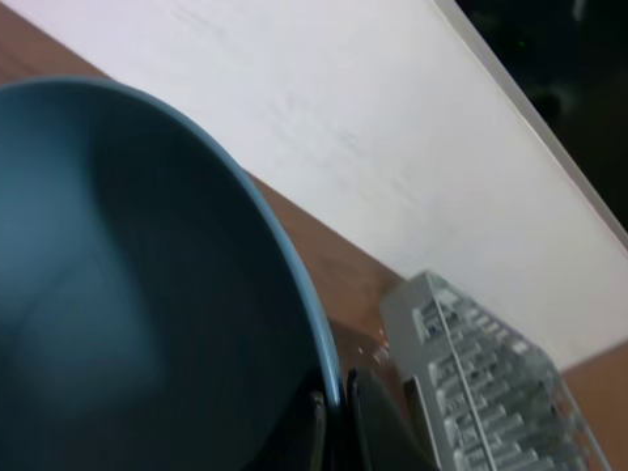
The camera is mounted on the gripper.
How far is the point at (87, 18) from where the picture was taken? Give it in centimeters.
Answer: 52.9 centimeters
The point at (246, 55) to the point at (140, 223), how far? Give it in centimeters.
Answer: 47.1 centimeters
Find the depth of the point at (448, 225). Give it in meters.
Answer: 0.764 meters
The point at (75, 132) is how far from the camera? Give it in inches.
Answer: 5.5 inches
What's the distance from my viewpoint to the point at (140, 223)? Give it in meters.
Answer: 0.152 meters
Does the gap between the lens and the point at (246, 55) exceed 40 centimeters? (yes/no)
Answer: yes
